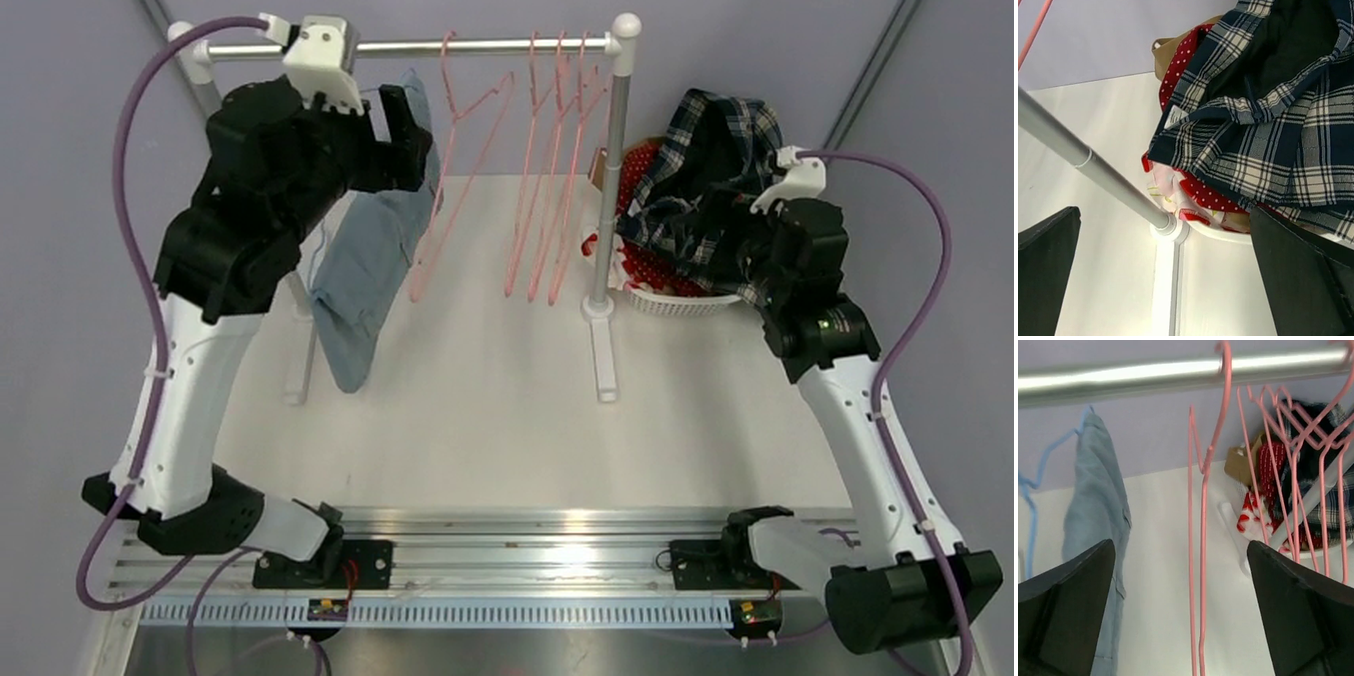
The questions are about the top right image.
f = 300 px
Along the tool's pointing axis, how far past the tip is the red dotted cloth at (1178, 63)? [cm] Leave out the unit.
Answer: 24.7
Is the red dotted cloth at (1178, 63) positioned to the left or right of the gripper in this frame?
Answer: right
